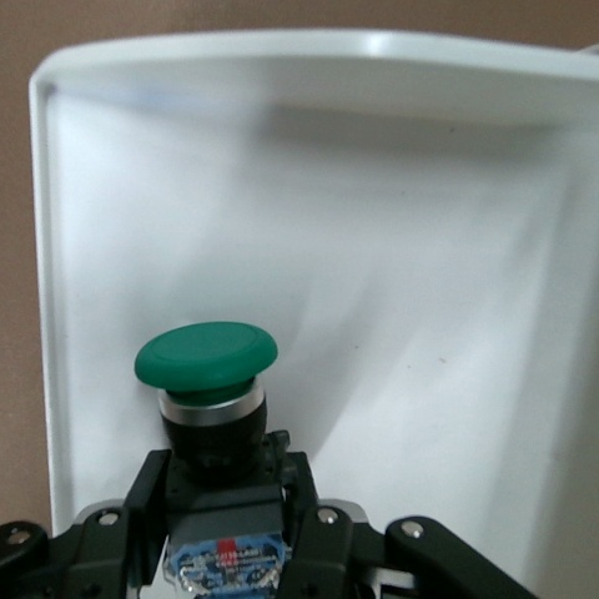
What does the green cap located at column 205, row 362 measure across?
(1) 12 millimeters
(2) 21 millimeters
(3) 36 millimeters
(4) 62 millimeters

(3) 36 millimeters

